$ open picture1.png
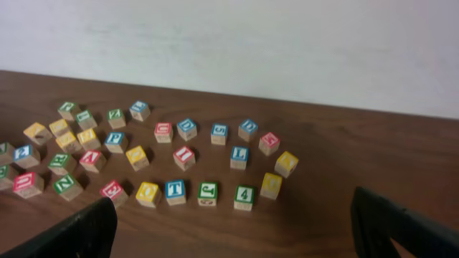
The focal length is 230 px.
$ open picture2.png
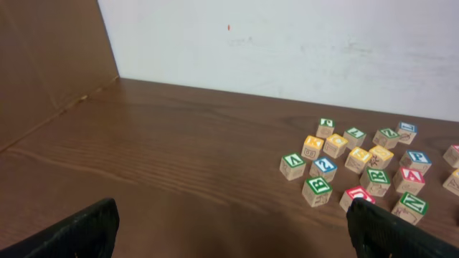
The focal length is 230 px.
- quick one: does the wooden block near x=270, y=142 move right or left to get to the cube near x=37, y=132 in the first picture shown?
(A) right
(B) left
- B
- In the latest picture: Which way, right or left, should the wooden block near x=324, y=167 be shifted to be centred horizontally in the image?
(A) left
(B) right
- A
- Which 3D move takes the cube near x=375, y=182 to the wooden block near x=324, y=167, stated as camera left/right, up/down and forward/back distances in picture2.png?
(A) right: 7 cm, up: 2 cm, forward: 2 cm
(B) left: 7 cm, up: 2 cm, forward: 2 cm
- B
